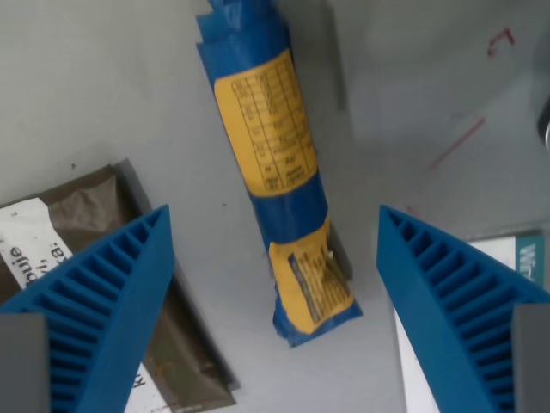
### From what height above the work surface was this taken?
The camera is at 22.5 cm.

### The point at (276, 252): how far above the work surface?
It's 3.0 cm up.

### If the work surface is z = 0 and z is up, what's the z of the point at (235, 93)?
Its height is 3.2 cm.

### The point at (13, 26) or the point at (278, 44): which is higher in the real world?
The point at (278, 44) is higher.

